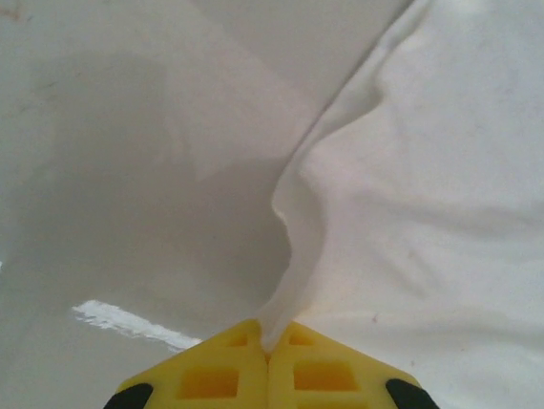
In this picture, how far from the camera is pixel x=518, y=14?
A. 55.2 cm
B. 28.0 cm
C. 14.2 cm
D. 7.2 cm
C. 14.2 cm
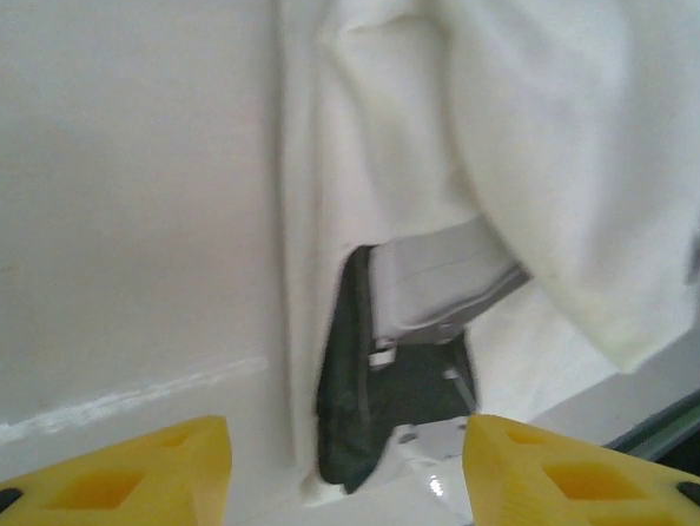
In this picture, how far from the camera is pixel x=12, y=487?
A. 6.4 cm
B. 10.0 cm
A. 6.4 cm
